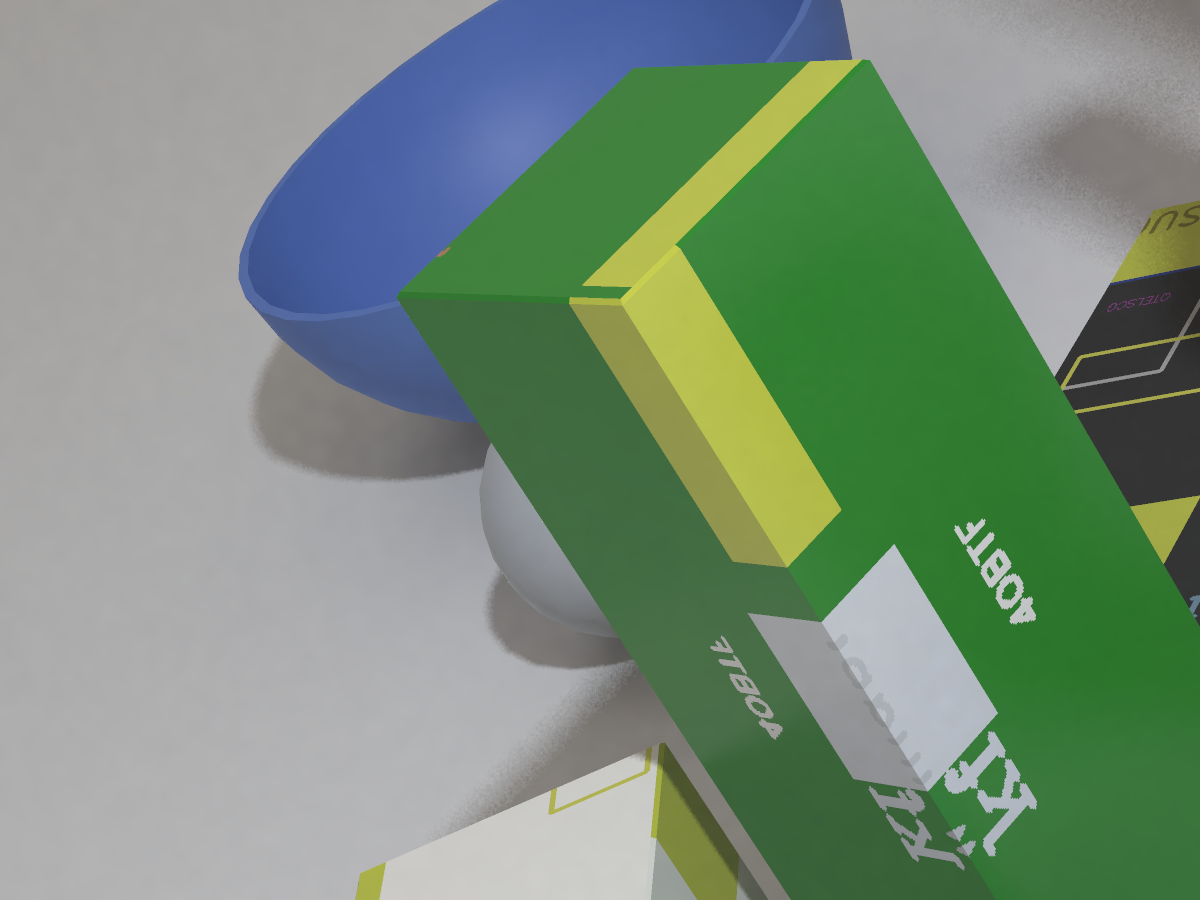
Could you tell me how far apart the surface at (595, 93) and the surface at (15, 66) really are? Roughly is fine. Tell me briefly.
Answer: roughly 50 centimeters
dist the surface at (288, 156) to the surface at (949, 873)? Roughly is fine. Tell me briefly.
Answer: About 72 centimeters.
Tell me the distance between the camera and the surface at (595, 93). Roughly is fine. Tell me briefly.
Answer: 126 centimeters.
Compare the depth of the surface at (544, 853) and the surface at (1151, 363); which is closer to the camera? Tell me briefly.
Answer: The surface at (544, 853), by the look of it.
Is the surface at (288, 156) further back in the scene than the surface at (915, 701)?
Answer: yes
How far would I have to move to get from the surface at (544, 853) to the surface at (1151, 363) in a straight line? Roughly is fine. Tell me briefly.
Answer: approx 23 centimeters
